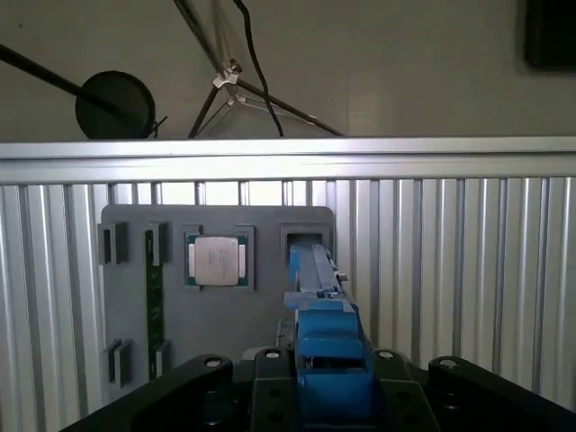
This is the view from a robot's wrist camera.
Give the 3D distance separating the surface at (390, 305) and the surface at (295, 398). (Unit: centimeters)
Looks like 25.9 centimeters.
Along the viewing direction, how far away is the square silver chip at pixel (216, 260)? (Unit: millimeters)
It's 303 millimeters away.
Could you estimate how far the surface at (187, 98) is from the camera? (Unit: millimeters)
Estimated at 1101 millimeters.
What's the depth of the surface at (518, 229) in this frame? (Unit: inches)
Maybe 13.0 inches.
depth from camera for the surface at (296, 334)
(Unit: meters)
I'd say 0.122 meters.
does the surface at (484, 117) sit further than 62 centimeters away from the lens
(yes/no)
Yes.
